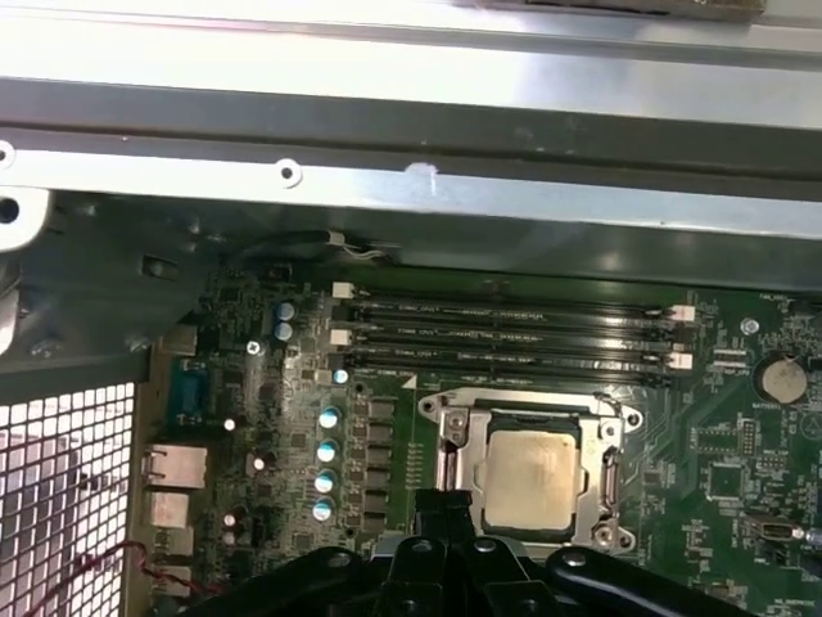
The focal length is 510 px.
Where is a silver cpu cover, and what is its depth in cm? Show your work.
Pixel: (534, 455)
Edge pixels: (438, 468), (618, 479)
Apparent size = √((618 - 438)² + (479 - 468)²) = 180 px
Real size ≈ 8.0 cm
Distance = focal length · real size / apparent size = 510 · 8.0 / 180 = 22.7 cm
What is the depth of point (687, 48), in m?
0.263
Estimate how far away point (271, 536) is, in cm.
23.2
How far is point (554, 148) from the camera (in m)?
0.085
